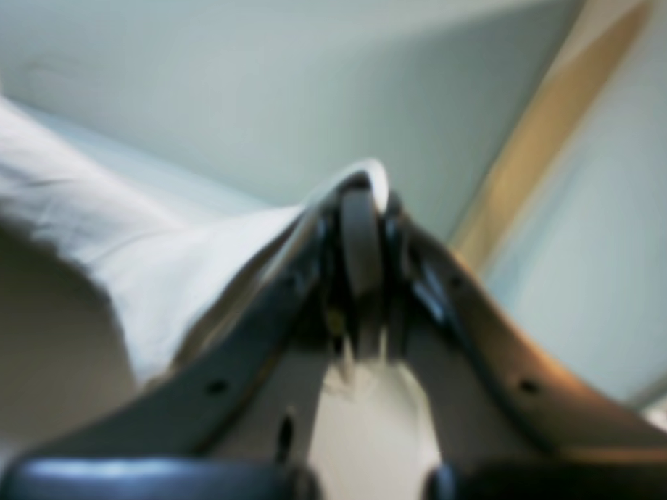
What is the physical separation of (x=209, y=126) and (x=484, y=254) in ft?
1.38

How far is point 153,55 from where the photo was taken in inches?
19.77

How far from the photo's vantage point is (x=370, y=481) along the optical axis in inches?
15.38

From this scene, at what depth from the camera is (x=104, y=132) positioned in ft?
1.97

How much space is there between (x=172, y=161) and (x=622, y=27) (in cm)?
56.3

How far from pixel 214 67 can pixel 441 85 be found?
267 millimetres

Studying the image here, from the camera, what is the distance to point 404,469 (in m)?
0.40

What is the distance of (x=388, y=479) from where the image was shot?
0.40 meters

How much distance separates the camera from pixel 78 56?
539 mm

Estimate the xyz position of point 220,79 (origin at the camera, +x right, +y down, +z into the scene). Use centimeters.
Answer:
(-13.2, -20.4, 49.1)

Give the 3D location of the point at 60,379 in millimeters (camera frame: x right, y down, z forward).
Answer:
(-254, 122, 400)

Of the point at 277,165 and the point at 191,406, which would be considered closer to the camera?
the point at 191,406

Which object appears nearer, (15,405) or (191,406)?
(191,406)

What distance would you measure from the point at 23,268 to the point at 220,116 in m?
0.28

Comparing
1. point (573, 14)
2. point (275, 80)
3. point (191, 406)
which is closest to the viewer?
point (191, 406)

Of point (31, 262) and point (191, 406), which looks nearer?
point (191, 406)

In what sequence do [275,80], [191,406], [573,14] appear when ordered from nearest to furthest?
1. [191,406]
2. [573,14]
3. [275,80]

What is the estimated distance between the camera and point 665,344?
0.730 ft

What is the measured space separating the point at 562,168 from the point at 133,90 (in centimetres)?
53.9

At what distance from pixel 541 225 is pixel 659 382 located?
0.23 m

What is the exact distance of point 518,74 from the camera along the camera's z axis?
0.38m

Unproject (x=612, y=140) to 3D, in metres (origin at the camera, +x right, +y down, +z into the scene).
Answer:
(0.252, -0.100, 0.333)

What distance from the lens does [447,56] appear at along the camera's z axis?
390 millimetres
